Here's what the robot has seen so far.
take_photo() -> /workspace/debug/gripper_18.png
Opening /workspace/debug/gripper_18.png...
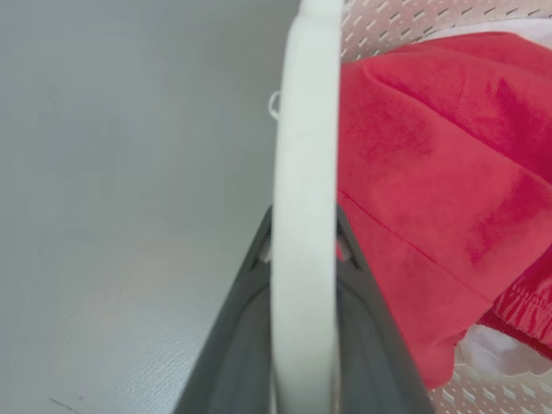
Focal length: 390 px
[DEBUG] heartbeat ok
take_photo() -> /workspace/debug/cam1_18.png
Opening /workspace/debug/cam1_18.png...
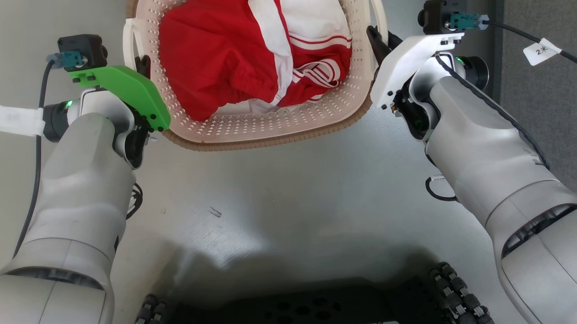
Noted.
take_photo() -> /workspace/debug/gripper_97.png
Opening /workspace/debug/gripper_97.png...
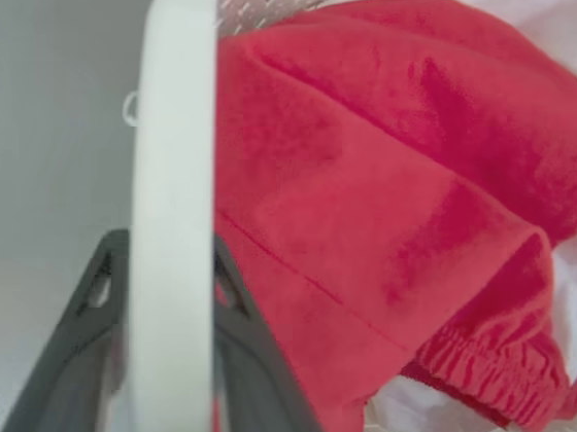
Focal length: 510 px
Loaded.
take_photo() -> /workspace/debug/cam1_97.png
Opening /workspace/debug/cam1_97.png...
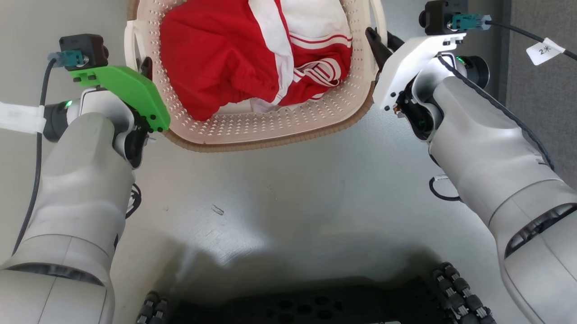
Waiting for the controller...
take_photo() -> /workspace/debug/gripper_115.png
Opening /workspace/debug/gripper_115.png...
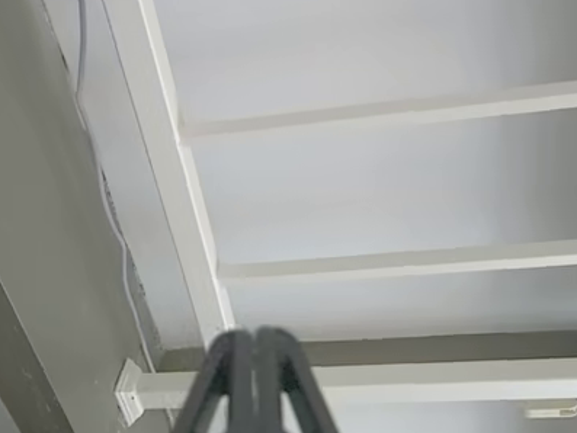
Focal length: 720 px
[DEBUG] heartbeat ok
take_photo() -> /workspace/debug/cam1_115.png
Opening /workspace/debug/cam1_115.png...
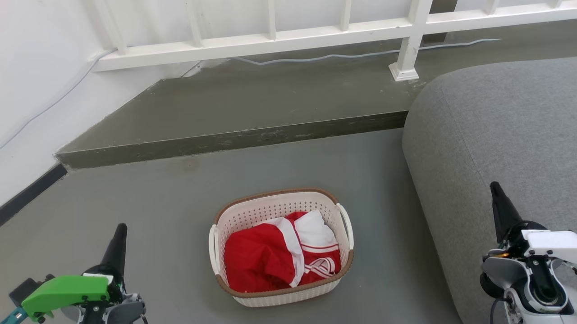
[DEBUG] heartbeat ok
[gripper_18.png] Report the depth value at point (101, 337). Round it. Approx. 0.22 metres
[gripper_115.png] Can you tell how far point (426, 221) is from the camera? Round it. Approx. 1.11 metres
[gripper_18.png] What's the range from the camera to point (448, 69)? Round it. Approx. 0.13 metres
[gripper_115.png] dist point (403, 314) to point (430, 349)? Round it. Approx. 0.08 metres
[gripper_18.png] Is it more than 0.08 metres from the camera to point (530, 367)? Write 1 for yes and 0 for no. 1
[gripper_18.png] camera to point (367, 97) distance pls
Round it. Approx. 0.13 metres
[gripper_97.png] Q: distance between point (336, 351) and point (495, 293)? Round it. Approx. 0.06 metres
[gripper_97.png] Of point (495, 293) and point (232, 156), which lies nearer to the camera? Point (232, 156)
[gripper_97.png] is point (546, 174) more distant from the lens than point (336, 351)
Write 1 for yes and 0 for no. 1
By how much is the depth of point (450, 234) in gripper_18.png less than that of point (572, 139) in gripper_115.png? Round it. 0.89 metres
